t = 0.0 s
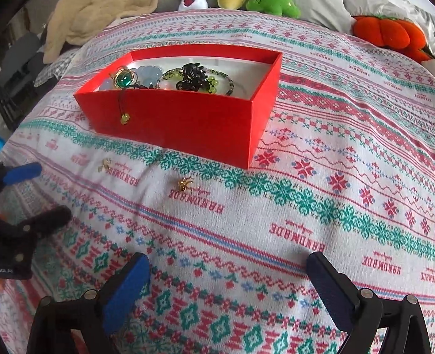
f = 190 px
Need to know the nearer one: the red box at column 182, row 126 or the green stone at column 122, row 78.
The red box
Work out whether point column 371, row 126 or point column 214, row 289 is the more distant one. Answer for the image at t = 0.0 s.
Point column 371, row 126
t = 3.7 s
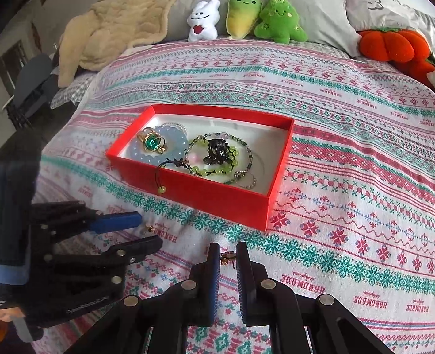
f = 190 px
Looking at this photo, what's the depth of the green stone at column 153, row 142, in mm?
190 mm
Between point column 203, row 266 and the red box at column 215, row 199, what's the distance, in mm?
63 mm
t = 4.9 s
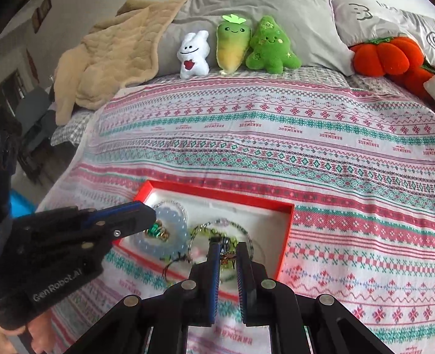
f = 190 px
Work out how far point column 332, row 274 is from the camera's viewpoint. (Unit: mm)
145 mm
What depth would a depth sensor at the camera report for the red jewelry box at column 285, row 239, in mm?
139 mm
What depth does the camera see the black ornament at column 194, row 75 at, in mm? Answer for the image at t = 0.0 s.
125 mm
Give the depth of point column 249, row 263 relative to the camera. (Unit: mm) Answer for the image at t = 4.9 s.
91 mm
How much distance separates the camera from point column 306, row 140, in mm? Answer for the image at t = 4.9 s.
281 mm
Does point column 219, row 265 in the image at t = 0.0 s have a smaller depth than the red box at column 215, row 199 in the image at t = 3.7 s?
Yes
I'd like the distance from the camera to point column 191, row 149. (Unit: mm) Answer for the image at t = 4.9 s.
307 mm
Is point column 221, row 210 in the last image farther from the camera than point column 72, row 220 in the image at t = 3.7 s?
Yes
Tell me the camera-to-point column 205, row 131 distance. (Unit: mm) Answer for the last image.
349 mm
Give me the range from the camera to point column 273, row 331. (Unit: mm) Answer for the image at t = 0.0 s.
71 mm
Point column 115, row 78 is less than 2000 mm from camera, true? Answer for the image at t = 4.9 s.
Yes
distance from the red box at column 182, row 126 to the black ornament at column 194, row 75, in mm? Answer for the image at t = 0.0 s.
41 mm
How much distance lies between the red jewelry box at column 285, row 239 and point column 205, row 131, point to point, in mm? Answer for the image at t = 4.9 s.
261 mm
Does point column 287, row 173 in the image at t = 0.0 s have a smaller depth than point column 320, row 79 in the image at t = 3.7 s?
Yes
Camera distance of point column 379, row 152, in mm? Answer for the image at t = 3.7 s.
178 mm
